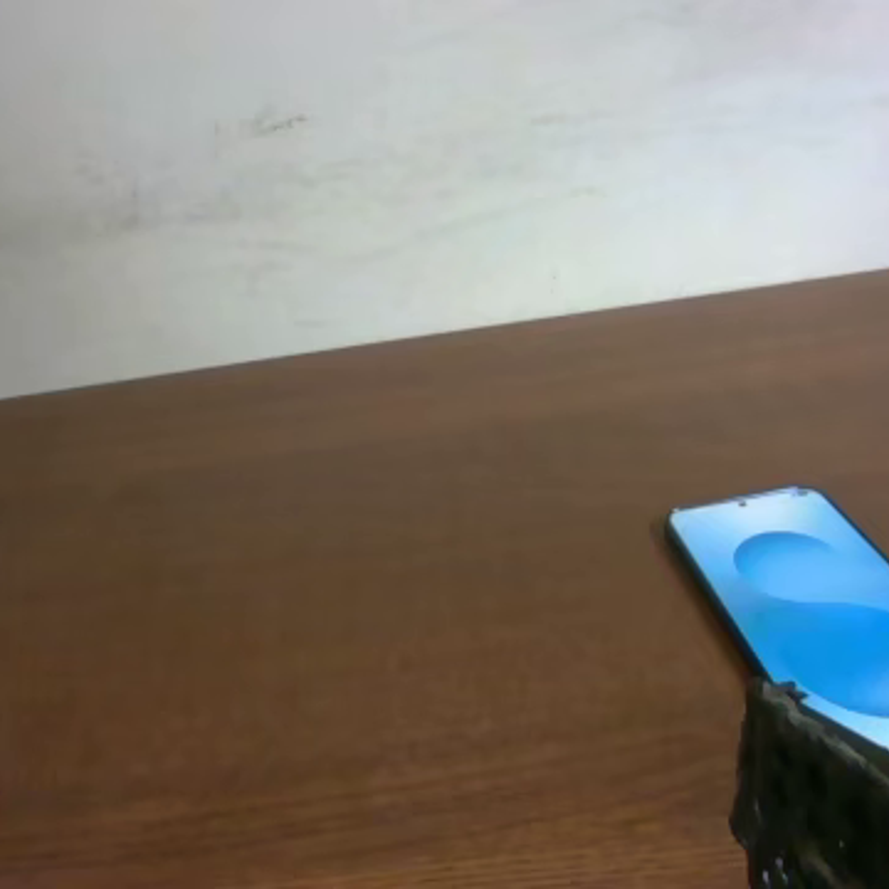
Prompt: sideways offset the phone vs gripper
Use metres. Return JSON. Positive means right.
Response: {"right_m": 0.180}

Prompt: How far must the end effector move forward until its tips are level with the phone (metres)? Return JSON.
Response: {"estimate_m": 0.173}

